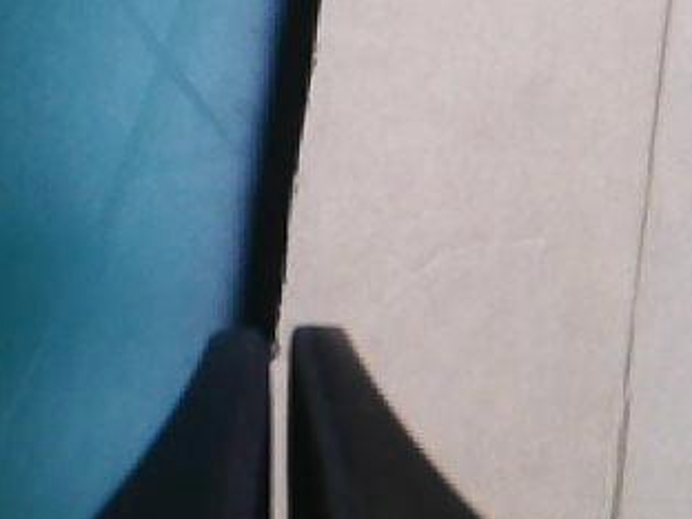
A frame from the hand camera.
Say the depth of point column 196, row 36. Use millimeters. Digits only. 238
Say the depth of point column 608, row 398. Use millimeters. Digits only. 286
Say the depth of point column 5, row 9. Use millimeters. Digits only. 222
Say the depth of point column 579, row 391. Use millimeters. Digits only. 283
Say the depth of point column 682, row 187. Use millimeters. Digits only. 285
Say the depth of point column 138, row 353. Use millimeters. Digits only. 243
